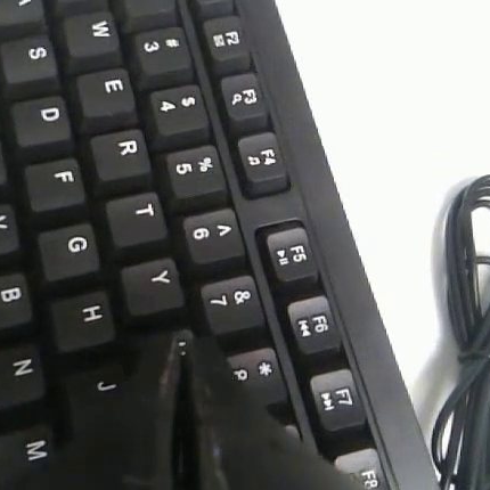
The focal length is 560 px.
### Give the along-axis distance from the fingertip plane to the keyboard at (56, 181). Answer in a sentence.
The axial distance from the jaws to the keyboard is 4.5 cm.

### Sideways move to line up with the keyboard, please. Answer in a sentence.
The arm's lateral step to align the jaws with the keyboard is 3.3 cm left.

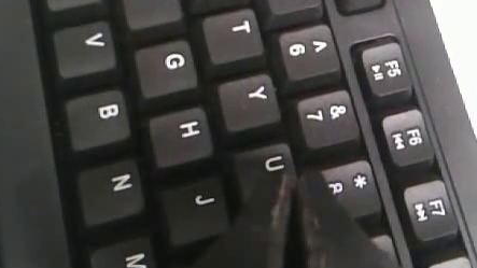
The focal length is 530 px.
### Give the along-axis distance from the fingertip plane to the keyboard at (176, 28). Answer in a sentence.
The axial distance from the jaws to the keyboard is 3.8 cm.

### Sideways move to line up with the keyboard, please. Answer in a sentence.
The arm's lateral step to align the jaws with the keyboard is 3.1 cm left.

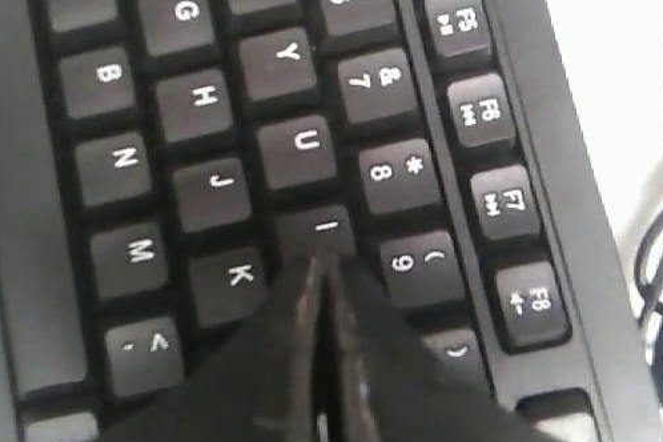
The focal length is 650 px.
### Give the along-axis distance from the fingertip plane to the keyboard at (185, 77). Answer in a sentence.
The axial distance from the jaws to the keyboard is 3.2 cm.

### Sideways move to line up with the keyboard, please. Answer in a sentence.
The arm's lateral step to align the jaws with the keyboard is 2.8 cm left.

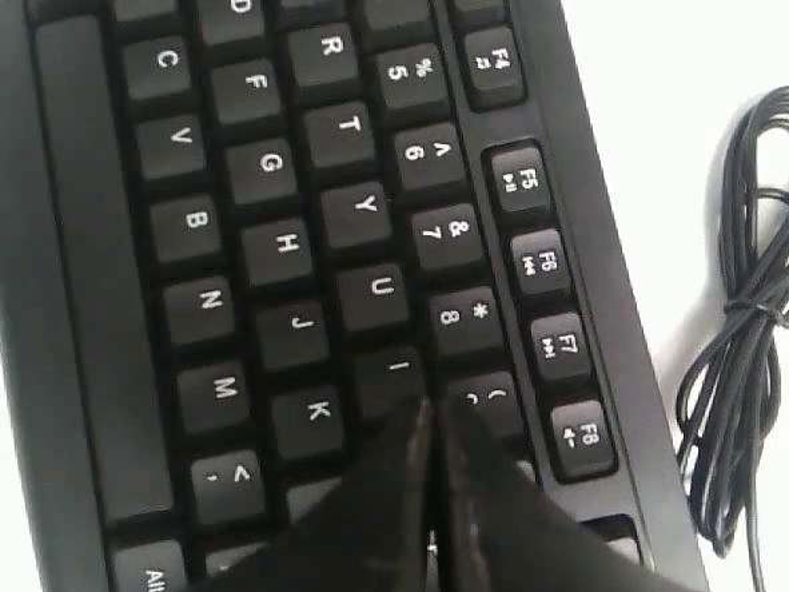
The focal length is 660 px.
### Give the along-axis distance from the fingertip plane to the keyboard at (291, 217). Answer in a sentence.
The axial distance from the jaws to the keyboard is 4.4 cm.

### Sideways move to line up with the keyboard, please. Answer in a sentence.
The arm's lateral step to align the jaws with the keyboard is 3.1 cm left.

